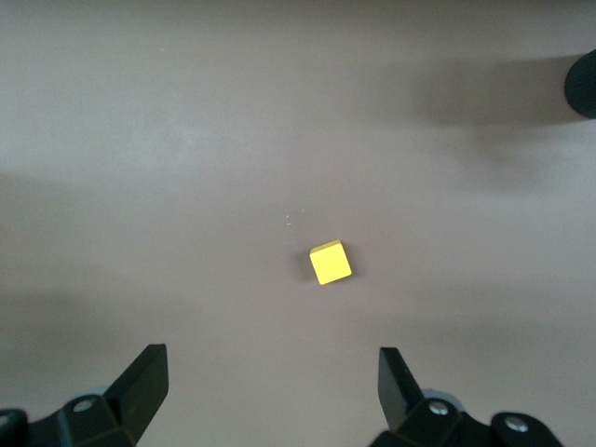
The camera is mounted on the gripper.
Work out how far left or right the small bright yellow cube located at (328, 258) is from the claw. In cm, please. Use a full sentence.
To line the gripper up with the small bright yellow cube located at (328, 258), it needs to move 5.5 cm right.
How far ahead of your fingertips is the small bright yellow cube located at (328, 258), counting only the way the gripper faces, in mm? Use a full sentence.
In the gripper's forward direction, the gap from the tips to the small bright yellow cube located at (328, 258) measures 368 mm.
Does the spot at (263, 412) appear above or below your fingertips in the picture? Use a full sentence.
The spot at (263, 412) appears below the fingertips in the picture.
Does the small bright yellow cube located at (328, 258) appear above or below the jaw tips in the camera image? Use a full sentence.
In the camera image, the small bright yellow cube located at (328, 258) is above the jaw tips.
